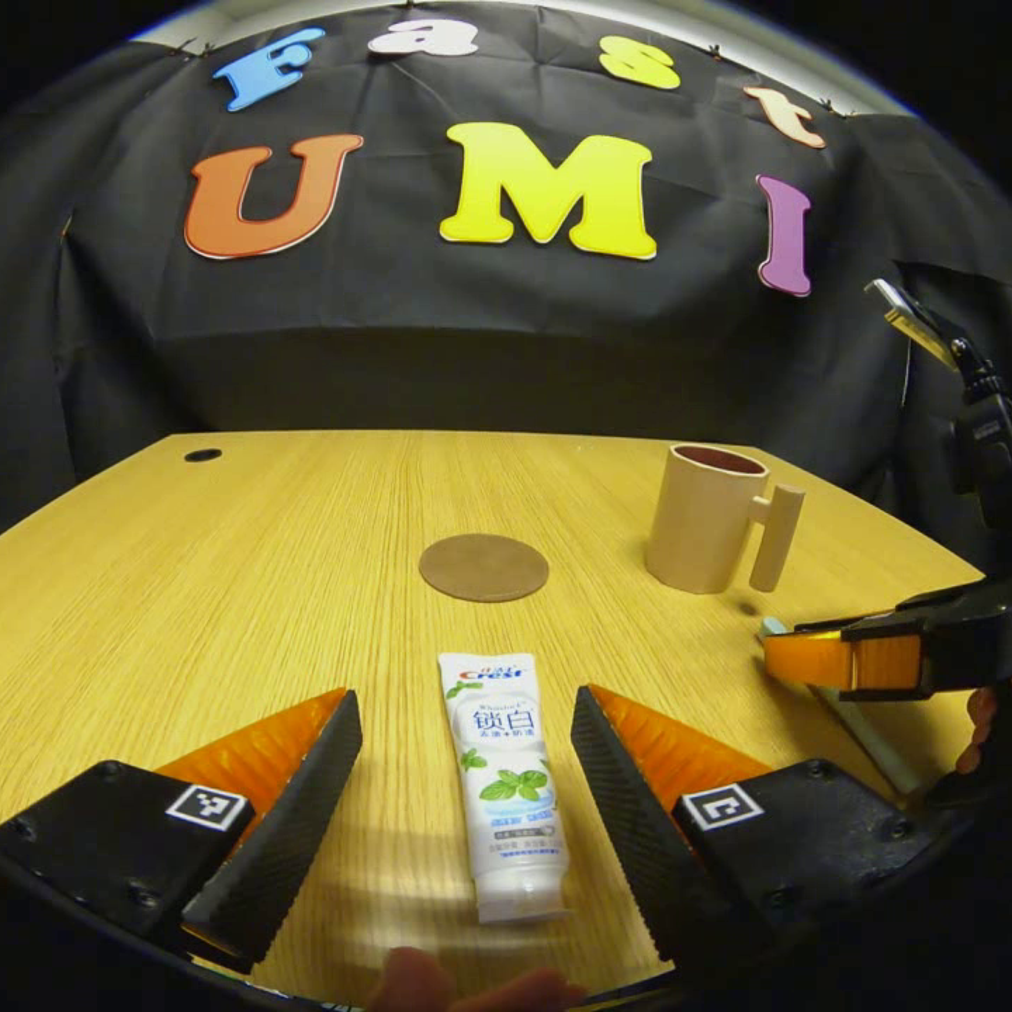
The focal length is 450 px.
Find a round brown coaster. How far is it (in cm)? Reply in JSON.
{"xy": [482, 565], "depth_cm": 31.9}
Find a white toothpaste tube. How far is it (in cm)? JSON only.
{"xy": [503, 780], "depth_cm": 13.9}
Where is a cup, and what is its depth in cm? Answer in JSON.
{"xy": [711, 516], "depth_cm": 26.3}
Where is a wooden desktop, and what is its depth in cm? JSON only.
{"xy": [169, 606], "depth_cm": 24.2}
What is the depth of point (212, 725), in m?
0.165
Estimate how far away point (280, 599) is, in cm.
26.6
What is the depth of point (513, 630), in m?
0.255
